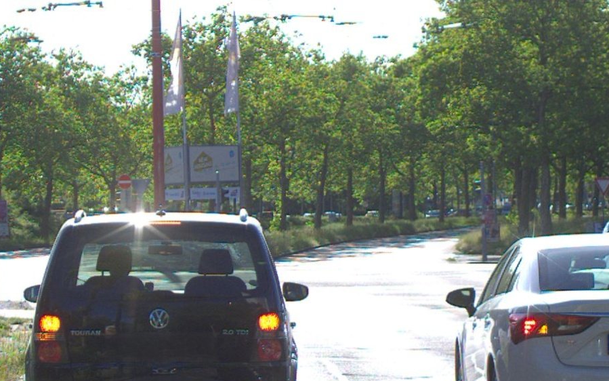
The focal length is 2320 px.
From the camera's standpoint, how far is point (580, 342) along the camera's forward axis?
14.4 metres

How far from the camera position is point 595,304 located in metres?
14.4

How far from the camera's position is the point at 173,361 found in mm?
14047

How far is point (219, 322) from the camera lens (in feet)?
46.3

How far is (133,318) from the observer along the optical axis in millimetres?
14097

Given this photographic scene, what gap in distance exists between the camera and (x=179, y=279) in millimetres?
14188

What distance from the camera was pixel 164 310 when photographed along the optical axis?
556 inches

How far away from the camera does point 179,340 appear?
1409cm

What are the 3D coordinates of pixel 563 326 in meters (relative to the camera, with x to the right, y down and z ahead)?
(1.61, 0.84, 14.46)

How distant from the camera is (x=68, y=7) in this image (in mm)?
39248

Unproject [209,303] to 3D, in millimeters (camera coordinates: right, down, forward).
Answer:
(-580, 688, 14216)

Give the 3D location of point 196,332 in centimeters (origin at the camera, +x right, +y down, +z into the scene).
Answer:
(-65, 84, 1387)
